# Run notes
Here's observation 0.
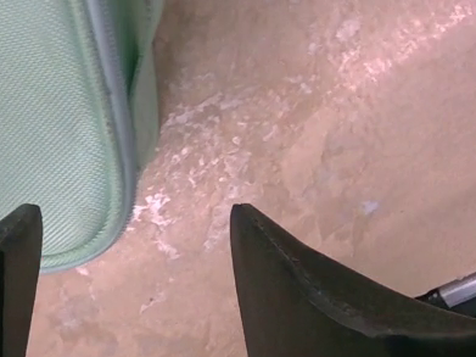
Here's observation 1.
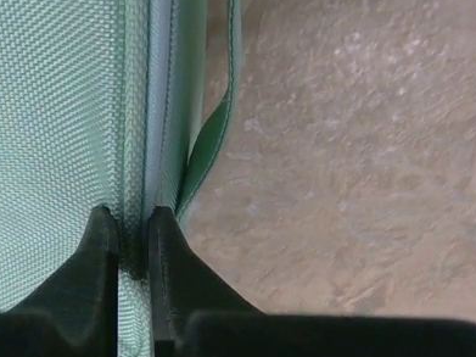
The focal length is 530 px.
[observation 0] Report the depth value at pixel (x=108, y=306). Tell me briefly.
About 0.319 m.

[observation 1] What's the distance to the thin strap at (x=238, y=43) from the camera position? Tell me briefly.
Close to 0.195 m.

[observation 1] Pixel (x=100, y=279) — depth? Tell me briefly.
Depth: 0.090 m.

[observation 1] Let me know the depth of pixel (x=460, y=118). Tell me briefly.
Close to 0.211 m.

